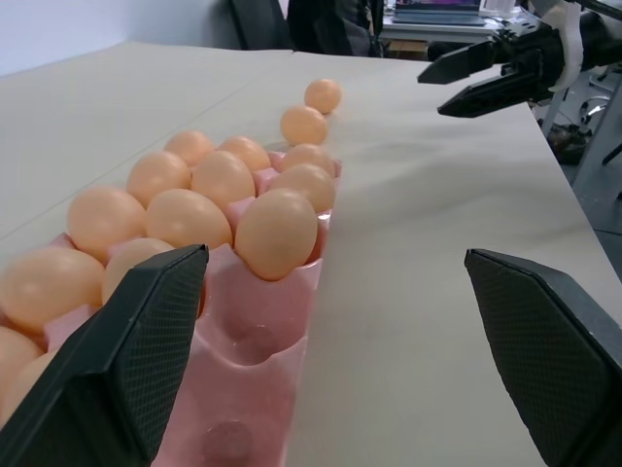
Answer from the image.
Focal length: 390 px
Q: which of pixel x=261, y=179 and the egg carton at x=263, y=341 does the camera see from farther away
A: Pixel x=261, y=179
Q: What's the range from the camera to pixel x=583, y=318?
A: Approx. 0.063 m
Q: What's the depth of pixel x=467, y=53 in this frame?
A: Approx. 0.321 m
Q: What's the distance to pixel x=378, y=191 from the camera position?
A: Approx. 0.287 m
